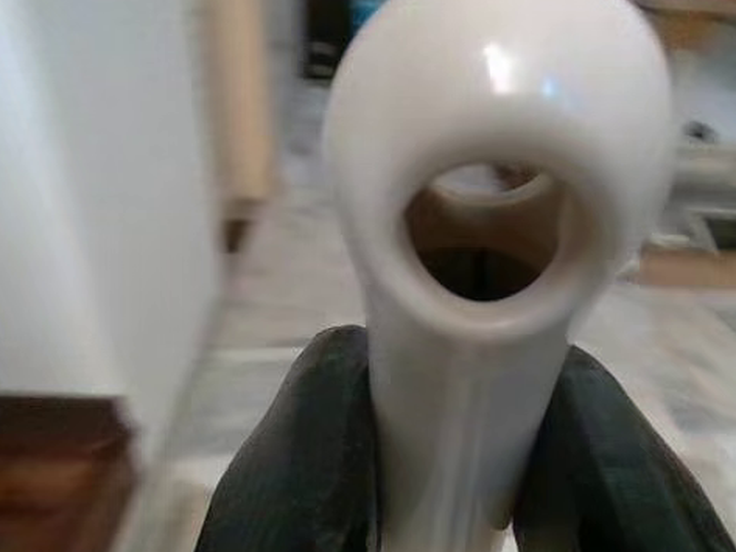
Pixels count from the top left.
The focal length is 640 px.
<question>Tell me which of the spot at pixel (529, 401) and the spot at pixel (83, 314) sits nearer to the lens. Answer in JSON.</question>
<answer>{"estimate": "spot at pixel (529, 401)"}</answer>
<question>Tell me which of the spot at pixel (490, 223) and the spot at pixel (52, 276) sits nearer to the lens. Answer in JSON.</question>
<answer>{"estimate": "spot at pixel (490, 223)"}</answer>
<question>How far into the scene is the spot at pixel (31, 238), counting from the camera? Answer in millimeters. Answer in JSON.</question>
<answer>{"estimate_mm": 770}</answer>
